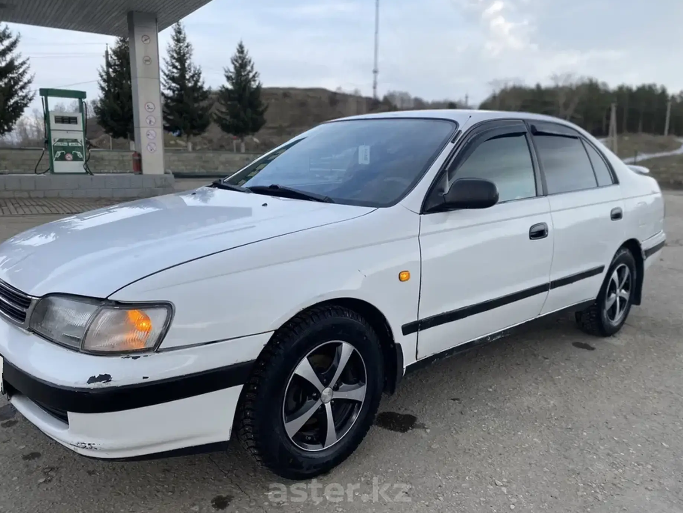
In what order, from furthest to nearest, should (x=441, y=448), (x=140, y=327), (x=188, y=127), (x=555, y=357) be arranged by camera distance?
(x=188, y=127)
(x=555, y=357)
(x=441, y=448)
(x=140, y=327)

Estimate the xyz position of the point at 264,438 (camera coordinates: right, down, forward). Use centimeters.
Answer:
(-30, 72, 223)

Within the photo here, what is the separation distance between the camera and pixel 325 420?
2462 millimetres

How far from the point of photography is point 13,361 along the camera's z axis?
2.12 meters

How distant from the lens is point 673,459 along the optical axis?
2694 mm

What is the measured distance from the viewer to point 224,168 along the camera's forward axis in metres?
25.7

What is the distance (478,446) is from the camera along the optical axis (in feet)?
9.12

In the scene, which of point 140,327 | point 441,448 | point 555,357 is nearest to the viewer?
point 140,327

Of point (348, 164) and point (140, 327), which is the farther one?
point (348, 164)

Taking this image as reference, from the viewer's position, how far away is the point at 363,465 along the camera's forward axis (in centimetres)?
260

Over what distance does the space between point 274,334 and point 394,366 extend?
2.51ft

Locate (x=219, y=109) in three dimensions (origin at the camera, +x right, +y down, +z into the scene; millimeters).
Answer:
(-10179, -12213, 47017)

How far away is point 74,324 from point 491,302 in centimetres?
211

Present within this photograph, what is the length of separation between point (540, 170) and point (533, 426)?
5.19ft

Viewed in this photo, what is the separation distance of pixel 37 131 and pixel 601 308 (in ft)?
116

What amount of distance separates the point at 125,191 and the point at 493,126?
1130 cm

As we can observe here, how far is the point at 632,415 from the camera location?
3136mm

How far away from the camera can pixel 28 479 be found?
2.42 metres

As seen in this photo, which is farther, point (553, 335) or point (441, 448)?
point (553, 335)

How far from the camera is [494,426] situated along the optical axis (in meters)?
2.98

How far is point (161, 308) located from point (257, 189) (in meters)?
1.41

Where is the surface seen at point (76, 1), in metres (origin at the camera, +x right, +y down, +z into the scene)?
(-5.44, -5.24, 11.60)

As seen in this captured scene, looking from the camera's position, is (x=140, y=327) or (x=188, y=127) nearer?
(x=140, y=327)
